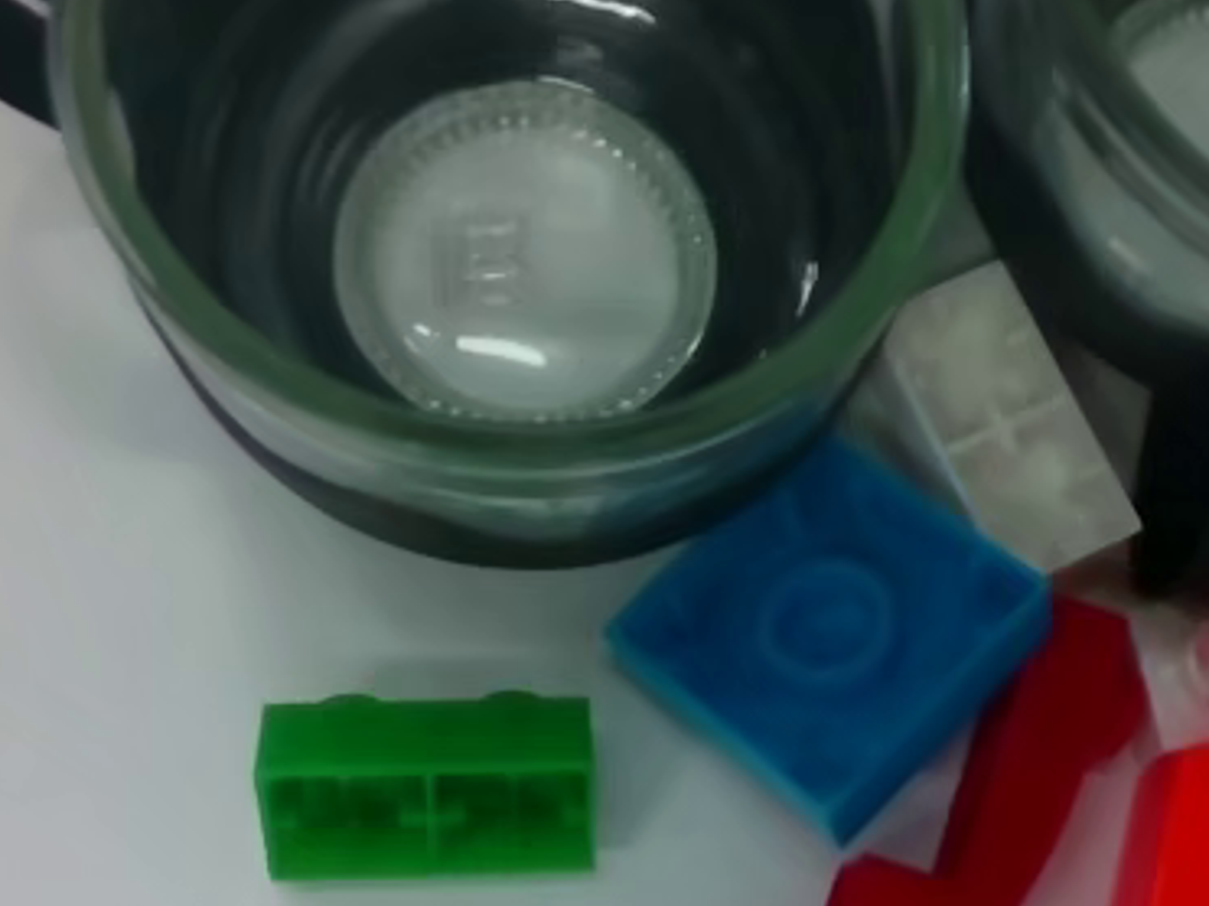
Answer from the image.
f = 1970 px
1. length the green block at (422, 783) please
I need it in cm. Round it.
About 3 cm, I think.
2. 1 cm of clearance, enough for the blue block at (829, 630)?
no
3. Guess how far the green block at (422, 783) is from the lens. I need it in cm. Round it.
About 19 cm.
